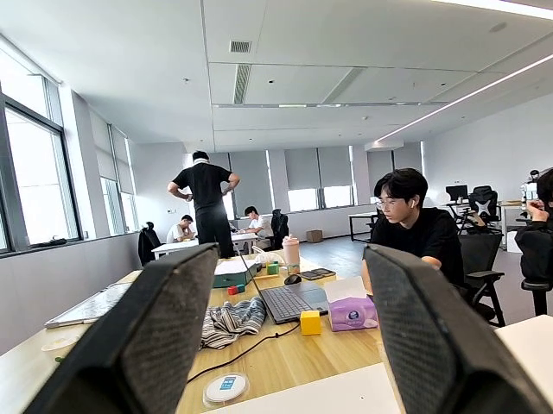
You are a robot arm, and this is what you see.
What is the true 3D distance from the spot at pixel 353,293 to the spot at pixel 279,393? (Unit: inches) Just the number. 14.2
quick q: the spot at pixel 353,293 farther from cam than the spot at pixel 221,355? Yes
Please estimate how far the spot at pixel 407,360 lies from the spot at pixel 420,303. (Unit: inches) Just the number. 0.7
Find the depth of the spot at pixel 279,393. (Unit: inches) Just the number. 17.0
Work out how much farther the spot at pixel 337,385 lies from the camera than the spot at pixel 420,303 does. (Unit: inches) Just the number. 14.9
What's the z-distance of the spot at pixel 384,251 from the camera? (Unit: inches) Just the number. 3.3
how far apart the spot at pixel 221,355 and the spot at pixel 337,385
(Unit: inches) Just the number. 10.9
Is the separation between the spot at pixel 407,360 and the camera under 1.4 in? No
